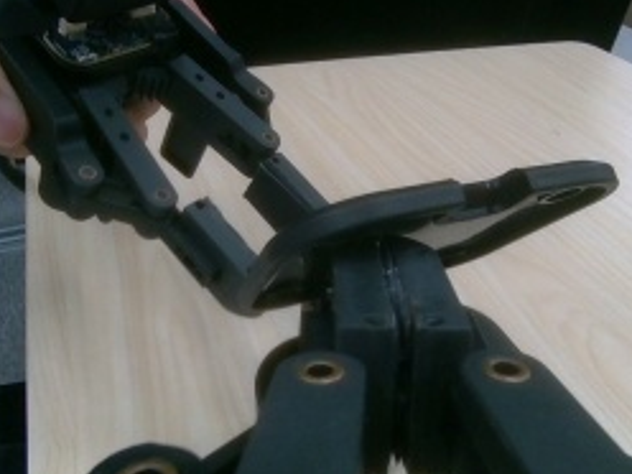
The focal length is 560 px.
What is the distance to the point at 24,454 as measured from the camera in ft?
1.086

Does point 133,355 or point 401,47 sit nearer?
point 133,355

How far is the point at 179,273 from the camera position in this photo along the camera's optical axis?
11.63 inches

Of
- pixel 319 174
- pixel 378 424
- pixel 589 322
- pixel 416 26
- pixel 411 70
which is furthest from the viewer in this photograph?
pixel 416 26

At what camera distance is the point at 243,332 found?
0.266 m

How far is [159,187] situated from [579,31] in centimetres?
141.5

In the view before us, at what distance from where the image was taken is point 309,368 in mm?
70

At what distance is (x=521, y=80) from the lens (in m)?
0.531

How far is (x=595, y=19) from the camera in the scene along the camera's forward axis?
1.310 metres

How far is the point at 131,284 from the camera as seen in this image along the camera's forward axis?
0.288m

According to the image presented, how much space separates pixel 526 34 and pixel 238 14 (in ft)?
2.214

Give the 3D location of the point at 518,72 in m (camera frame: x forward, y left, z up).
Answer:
(0.546, -0.202, 0.163)

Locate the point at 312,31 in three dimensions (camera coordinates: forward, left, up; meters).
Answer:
(1.046, 0.006, 0.386)

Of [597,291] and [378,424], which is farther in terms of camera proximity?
[597,291]

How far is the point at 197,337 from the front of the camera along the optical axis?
0.859 ft

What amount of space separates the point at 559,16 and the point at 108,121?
1.337 meters

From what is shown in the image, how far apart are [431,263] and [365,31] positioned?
1076 millimetres

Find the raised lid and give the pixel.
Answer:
[452, 210]
